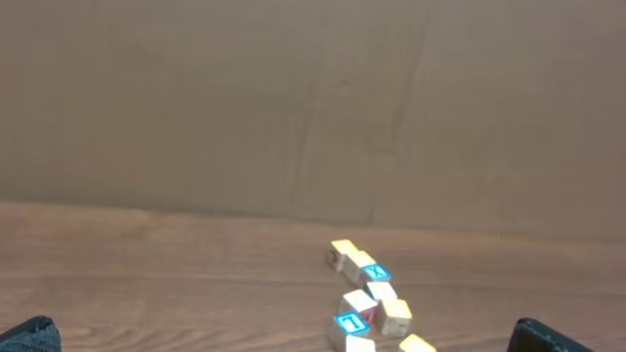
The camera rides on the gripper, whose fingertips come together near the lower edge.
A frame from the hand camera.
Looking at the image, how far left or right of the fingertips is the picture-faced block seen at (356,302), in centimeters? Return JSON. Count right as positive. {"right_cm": 9.3}
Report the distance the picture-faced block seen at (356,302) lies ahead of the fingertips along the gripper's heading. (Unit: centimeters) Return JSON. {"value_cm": 32.1}
